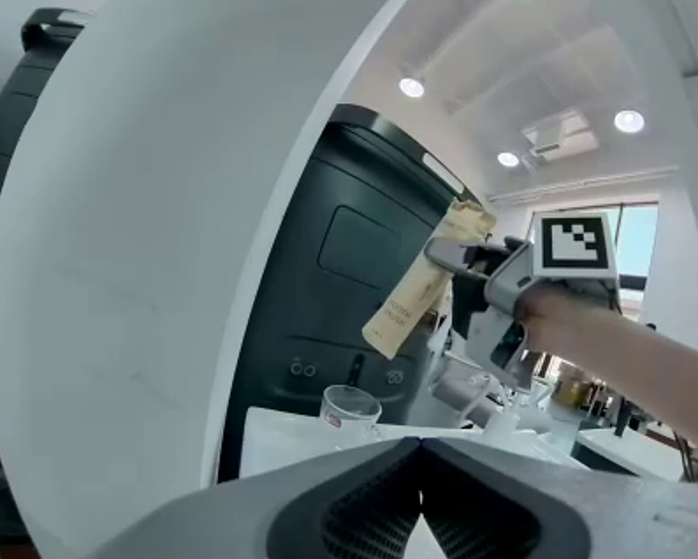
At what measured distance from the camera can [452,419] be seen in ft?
3.08

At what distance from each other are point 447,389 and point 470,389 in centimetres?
12.6

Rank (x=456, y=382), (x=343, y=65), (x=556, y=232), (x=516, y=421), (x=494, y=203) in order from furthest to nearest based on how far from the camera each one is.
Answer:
(x=494, y=203), (x=456, y=382), (x=516, y=421), (x=343, y=65), (x=556, y=232)

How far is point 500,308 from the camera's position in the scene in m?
0.19

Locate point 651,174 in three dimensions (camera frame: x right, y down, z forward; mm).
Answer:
(5155, -2131, 2680)

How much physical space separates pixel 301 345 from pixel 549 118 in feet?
20.30

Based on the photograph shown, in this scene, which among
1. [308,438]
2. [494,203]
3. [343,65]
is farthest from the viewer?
[494,203]

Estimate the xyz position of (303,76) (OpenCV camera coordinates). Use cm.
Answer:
(-3.9, -14.5, 17.4)

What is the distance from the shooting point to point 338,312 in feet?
1.69

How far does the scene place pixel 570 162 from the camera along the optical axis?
173.38 inches

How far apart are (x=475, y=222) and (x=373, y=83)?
615.4cm

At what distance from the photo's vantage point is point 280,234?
0.46 m

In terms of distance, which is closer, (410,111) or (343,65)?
(343,65)

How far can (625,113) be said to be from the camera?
2521mm

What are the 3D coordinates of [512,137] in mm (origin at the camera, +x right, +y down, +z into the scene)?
(3558, -3421, 5040)

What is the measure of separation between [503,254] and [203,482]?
33.2 centimetres

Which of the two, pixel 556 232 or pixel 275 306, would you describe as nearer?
pixel 556 232

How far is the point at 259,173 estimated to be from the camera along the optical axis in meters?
0.17

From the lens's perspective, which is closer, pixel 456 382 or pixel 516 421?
pixel 516 421

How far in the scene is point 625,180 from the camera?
128.21 inches

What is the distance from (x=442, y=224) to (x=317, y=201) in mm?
257

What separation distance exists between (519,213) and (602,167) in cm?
250.9

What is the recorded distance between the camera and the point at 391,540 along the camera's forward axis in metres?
0.07
